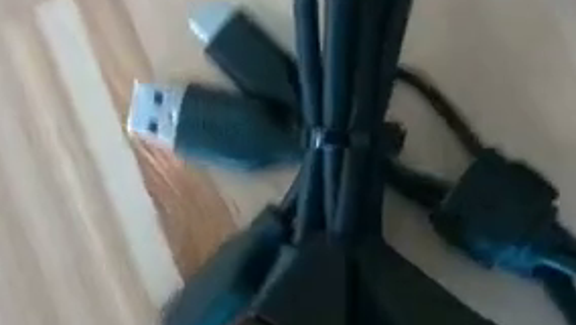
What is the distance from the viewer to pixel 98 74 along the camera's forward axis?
0.148 meters

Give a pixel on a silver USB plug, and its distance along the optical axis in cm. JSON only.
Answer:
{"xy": [159, 112], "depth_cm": 14.3}

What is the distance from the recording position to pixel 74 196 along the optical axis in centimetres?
14.6

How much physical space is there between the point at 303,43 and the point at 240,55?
0.081 ft

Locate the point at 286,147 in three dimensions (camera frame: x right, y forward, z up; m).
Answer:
(0.000, 0.134, 0.003)

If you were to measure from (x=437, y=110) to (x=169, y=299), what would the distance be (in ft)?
0.223

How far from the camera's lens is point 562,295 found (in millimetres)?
122

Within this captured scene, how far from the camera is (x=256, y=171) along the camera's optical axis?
13.8 cm

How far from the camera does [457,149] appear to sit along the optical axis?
0.131 metres

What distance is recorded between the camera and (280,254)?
125 mm

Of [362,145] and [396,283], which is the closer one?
[396,283]

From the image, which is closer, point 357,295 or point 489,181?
point 357,295

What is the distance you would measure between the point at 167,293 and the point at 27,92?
5.7 cm

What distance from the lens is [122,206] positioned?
0.143 m

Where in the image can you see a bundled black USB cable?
(349,139)

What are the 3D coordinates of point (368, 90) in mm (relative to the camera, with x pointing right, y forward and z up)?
(14, 112, 12)

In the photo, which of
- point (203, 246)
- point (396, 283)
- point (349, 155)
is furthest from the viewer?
point (203, 246)

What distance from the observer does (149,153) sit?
0.143m

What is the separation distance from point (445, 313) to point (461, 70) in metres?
0.069
